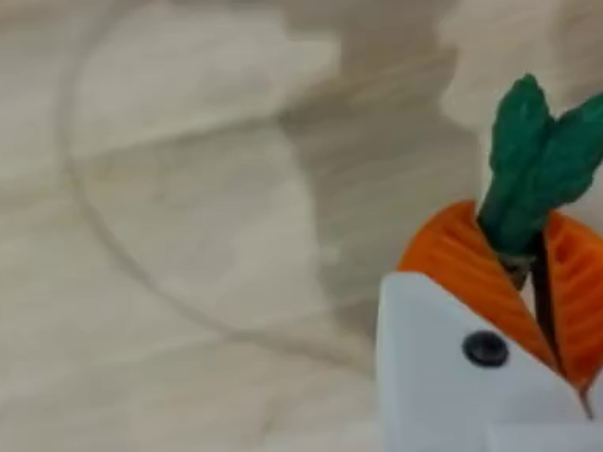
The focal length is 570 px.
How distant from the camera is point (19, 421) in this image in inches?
16.25

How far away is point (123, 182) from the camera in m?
0.386

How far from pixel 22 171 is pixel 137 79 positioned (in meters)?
0.095

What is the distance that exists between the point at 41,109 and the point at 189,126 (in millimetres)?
92

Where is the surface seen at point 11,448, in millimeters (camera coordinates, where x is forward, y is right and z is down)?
(416, -198, 153)

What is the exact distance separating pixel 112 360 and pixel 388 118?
9.76 inches

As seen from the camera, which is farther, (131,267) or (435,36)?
(131,267)

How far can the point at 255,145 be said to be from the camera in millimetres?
379

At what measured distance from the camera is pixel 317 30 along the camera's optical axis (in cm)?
36.6

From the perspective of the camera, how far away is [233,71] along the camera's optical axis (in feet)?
1.220

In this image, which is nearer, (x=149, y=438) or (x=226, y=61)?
(x=226, y=61)

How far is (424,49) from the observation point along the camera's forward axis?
14.35 inches

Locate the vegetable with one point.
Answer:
(540, 159)

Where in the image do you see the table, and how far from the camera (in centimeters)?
(99, 253), 39.4 centimeters

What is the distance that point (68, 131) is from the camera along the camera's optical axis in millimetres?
382

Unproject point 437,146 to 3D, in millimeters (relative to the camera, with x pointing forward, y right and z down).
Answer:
(374, 91, -53)

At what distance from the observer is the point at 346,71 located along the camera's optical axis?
36.9 cm

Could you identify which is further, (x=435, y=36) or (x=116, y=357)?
(x=116, y=357)

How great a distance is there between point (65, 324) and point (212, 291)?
0.101 m
